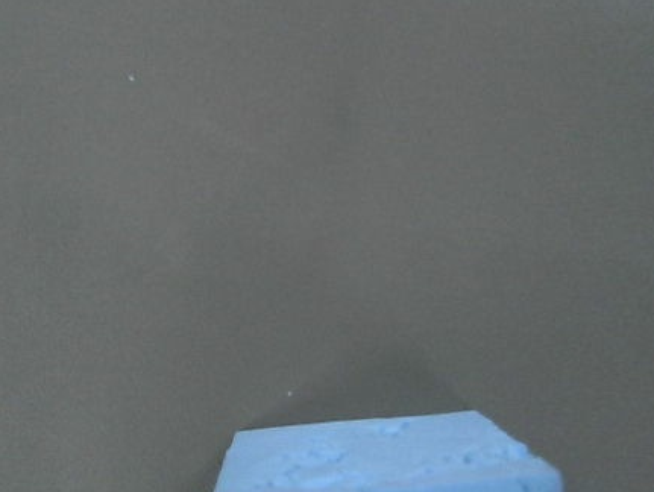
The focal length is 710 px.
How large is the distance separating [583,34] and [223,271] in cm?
11.2

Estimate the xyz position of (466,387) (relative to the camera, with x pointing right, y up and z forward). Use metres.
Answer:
(0.036, -0.036, 0.182)

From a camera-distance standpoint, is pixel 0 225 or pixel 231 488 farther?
pixel 0 225

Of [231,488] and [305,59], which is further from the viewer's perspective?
[305,59]

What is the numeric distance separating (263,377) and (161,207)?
2.01 inches

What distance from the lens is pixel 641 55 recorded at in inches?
7.44

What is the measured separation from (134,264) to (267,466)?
0.066 metres

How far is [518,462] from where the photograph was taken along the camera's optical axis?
130mm

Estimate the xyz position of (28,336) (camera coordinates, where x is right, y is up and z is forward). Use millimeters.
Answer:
(-77, -23, 177)

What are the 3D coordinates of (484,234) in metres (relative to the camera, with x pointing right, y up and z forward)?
(0.040, 0.003, 0.184)

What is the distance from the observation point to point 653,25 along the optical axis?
0.189 meters

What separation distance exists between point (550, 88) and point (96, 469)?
0.153m

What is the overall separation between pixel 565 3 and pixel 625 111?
0.032m

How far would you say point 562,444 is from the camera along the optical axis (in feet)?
0.598

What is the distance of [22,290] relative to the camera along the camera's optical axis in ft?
0.584

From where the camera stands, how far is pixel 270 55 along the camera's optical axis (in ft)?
0.605

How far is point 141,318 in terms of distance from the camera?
0.588ft

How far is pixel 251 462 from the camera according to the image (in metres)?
0.147

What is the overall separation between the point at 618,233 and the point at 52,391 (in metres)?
0.151

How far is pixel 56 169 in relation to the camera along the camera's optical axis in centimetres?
18.0
